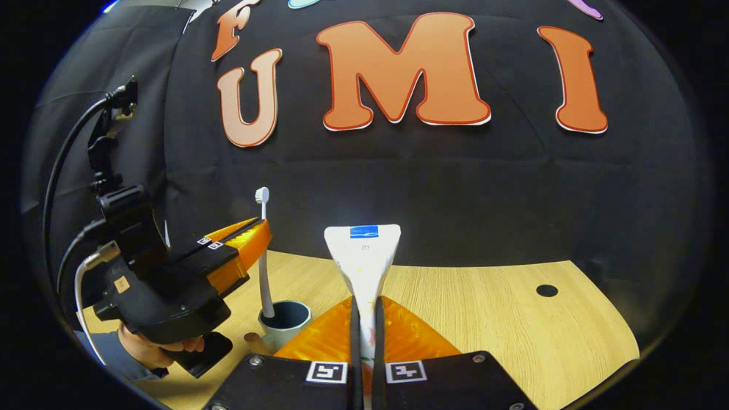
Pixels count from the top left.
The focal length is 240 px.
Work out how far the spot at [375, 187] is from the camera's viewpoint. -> 51.6 centimeters
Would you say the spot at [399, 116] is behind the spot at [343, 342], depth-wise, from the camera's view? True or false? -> true
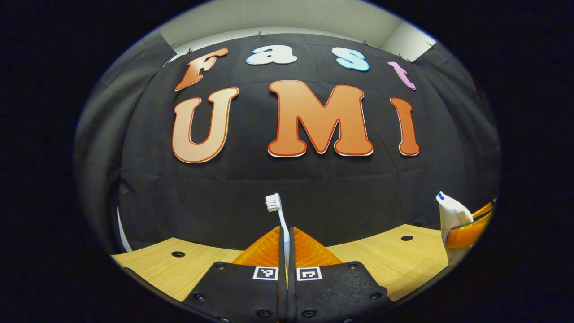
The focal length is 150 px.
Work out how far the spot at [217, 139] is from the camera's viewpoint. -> 46.6 centimeters
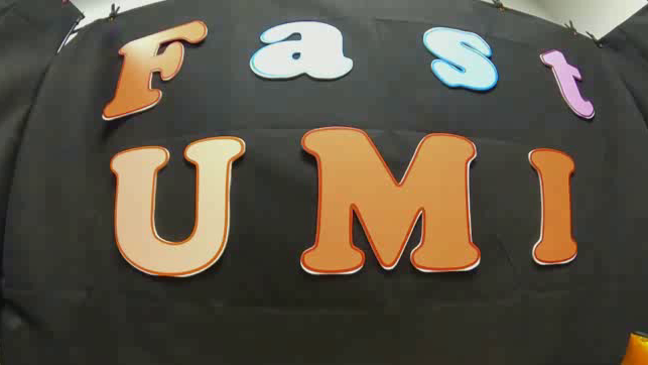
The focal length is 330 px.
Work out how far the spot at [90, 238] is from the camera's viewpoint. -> 58.2 centimeters
